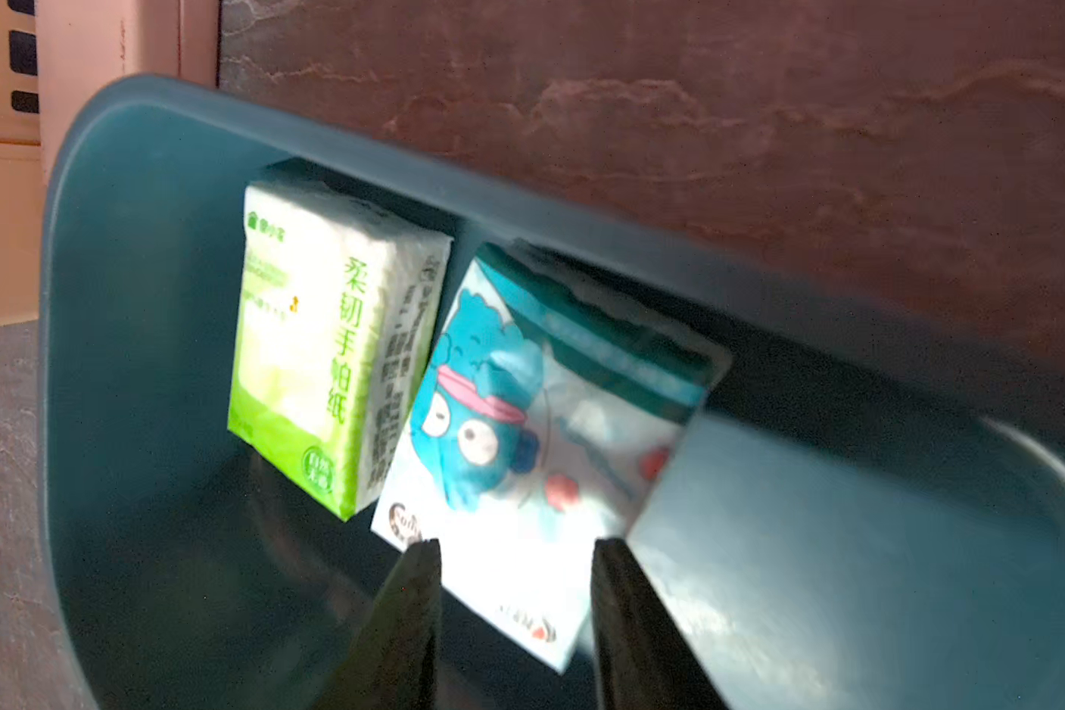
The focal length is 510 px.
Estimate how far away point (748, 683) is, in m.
0.117
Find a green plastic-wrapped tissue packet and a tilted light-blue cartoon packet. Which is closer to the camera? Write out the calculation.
Green plastic-wrapped tissue packet: at (301, 340), depth ≈ 13.3 cm
Tilted light-blue cartoon packet: at (546, 403), depth ≈ 10.2 cm
Compare the depths: 10.2 < 13.3
Closer to the camera: tilted light-blue cartoon packet
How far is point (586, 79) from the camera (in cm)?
12.4
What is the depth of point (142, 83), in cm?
9.8
